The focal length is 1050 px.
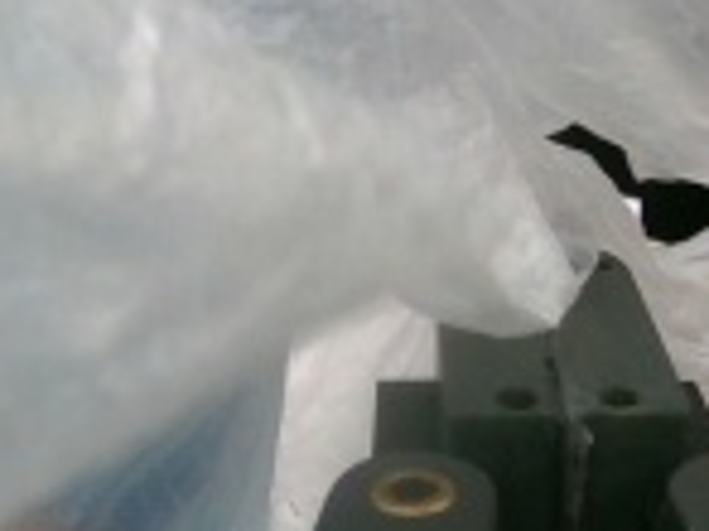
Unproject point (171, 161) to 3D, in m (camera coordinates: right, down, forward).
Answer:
(-0.017, -0.010, 0.101)

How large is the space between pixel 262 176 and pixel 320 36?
0.02m

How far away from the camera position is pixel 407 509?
0.229 feet

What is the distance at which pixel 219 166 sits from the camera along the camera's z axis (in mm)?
101

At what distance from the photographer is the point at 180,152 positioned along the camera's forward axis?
0.330ft

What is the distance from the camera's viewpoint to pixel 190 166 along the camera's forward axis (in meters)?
0.10

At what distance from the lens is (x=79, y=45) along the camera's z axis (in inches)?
3.93

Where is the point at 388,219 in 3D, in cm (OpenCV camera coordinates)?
(0.4, -0.5, 10.4)

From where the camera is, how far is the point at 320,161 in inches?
4.06

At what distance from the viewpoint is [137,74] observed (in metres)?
0.10

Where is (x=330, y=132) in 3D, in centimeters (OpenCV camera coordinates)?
(-0.2, -1.3, 10.4)

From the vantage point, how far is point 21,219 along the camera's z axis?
10.1 centimetres

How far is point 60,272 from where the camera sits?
0.339ft
